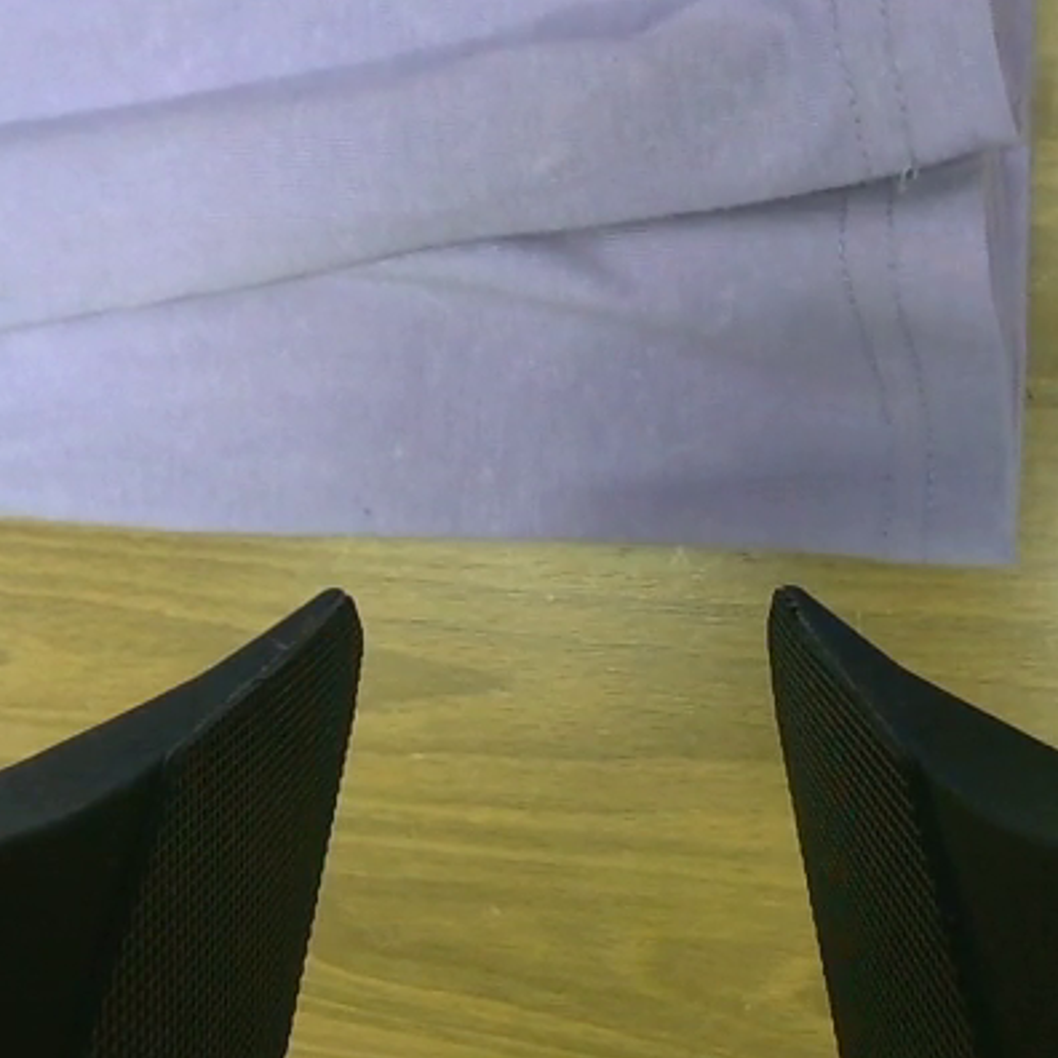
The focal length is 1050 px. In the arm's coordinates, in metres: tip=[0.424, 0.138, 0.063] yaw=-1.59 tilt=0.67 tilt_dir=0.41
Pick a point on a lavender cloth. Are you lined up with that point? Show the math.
Lavender cloth: at (786, 372)
Spot straight below the gripper: (640, 521)
Offset right in the picture ≈ 0.025 m
Offset up in the picture ≈ 0.027 m
Picture right, in the arm's axes = (cos(yaw), sin(yaw)) = (cos(-1.59), sin(-1.59)) = (-0.019, -1.000)
Picture up, in the arm's axes = (-sin(yaw), cos(yaw)) = (1.000, -0.019)
Move = offset right × picture right + offset up × picture up = 0.025 × (-0.019, -1.000) + 0.027 × (1.000, -0.019) = (0.027, -0.026) m
Target = tip + move = (0.424, 0.138) + (0.027, -0.026) = (0.451, 0.112) m
Distance to move = √(0.027² + (-0.026)²) = 0.037 m
Lined up (within 0.02 m)? 0.037 ≥ 0.02, so no
